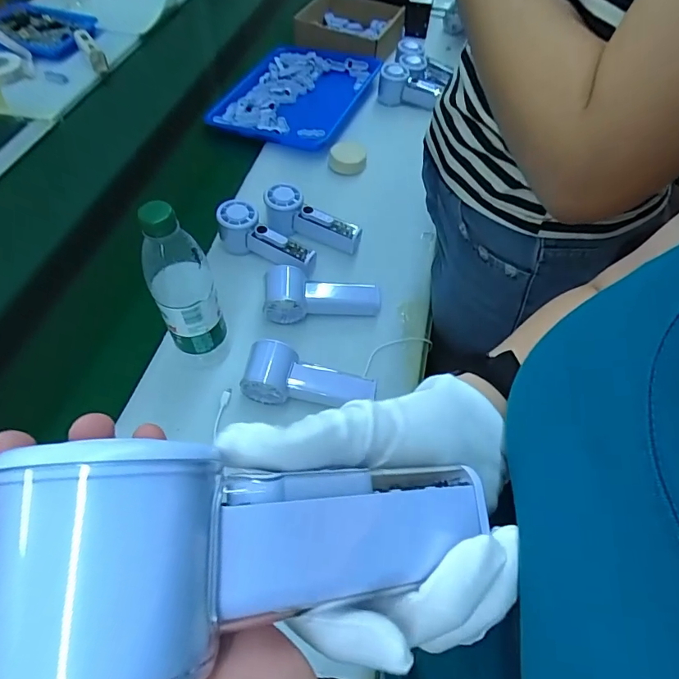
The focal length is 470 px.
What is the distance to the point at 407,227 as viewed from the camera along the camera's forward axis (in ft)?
2.717

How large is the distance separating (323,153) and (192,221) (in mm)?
415

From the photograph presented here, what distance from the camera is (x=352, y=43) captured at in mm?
1013

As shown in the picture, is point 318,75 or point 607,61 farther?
point 318,75

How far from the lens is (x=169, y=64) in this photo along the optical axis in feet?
4.383

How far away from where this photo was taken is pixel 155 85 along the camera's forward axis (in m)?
1.369

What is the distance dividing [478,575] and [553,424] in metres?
0.069

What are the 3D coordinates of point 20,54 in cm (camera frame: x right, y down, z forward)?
(-66.1, -59.2, 97.1)

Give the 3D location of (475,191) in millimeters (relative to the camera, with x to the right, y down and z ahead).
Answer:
(134, -146, 462)

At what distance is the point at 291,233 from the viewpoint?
708mm

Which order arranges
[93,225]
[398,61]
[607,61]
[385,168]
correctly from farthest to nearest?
[93,225], [398,61], [385,168], [607,61]

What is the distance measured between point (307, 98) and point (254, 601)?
0.995 meters

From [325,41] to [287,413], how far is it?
866mm

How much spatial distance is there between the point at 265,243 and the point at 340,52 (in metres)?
0.611

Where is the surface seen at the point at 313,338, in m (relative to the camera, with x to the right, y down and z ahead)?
(-0.035, -0.002, 0.626)

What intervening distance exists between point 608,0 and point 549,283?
22.8 centimetres

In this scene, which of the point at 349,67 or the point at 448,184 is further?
the point at 349,67

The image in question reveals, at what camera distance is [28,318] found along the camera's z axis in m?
1.094

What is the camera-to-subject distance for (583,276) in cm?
44.5

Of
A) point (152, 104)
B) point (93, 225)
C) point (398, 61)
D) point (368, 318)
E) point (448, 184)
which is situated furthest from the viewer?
point (152, 104)

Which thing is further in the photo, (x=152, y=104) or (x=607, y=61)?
(x=152, y=104)

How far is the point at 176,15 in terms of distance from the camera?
4.088 ft

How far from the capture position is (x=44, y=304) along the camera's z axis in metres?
1.108
